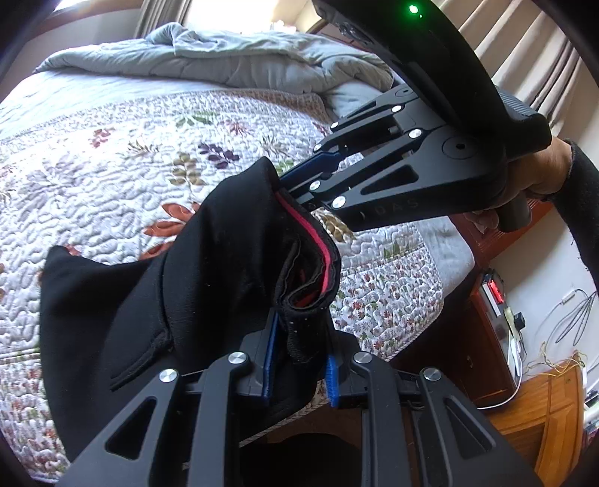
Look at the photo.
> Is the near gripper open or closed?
It is partly open, with black fabric between its blue-tipped fingers.
> the depth at point (x=344, y=291)? Use inches. Answer in JSON.
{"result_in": 13.2}
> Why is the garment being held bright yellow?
The garment isn't yellow; it is black with a red trim.
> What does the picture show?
Two black grippers, one of them held by a person's hand, are handling a black garment with red trim over a bed with a floral quilt.
> what depth is the red-trimmed waistband seen at (x=318, y=244) at
Use inches. Answer in JSON.
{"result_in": 4.5}
> Which is closest to the camera between the rumpled grey duvet seen at (x=243, y=64) and the floral quilt seen at (x=124, y=161)? Answer in JSON.
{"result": "floral quilt"}
> Tell me the distance from the camera to point (x=428, y=159). Use inches. Answer in JSON.
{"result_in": 3.3}
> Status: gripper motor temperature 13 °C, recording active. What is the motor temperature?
The gripper motor temperature is 13 °C.
